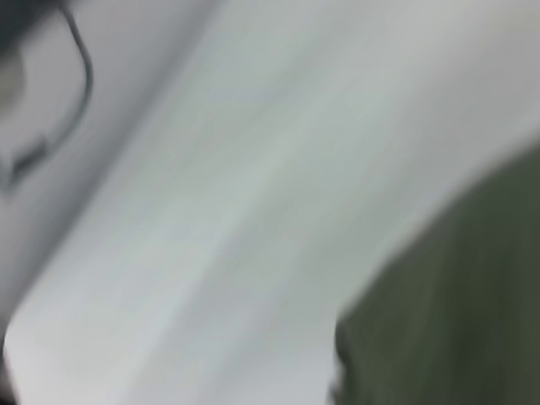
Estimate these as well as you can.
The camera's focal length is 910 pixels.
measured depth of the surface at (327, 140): 505 millimeters.
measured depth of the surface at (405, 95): 464 millimeters.
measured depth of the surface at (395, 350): 347 millimeters.
